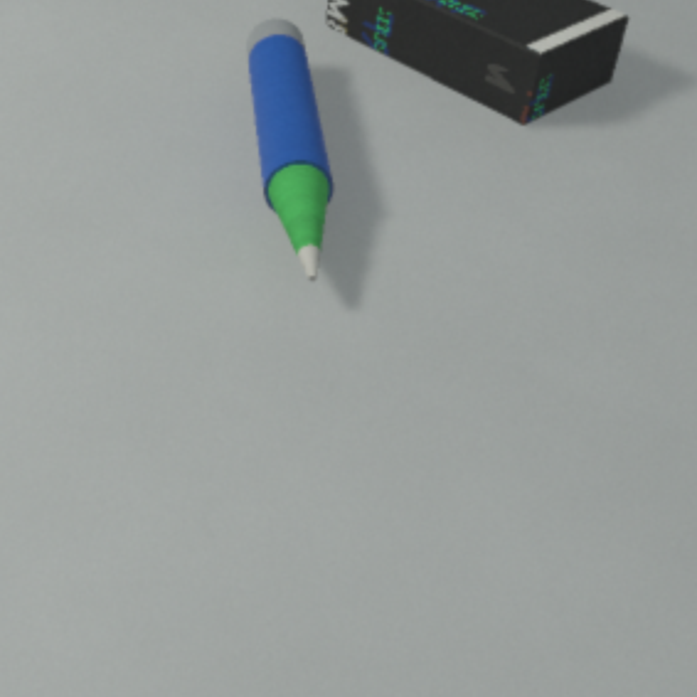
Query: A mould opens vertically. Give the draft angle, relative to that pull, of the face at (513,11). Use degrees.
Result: 90°.
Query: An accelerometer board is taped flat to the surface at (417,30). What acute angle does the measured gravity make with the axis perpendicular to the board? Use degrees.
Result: 90°.
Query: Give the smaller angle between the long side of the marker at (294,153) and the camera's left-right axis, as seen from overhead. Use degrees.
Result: 83°.
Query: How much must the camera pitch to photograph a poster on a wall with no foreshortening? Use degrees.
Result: 40°.
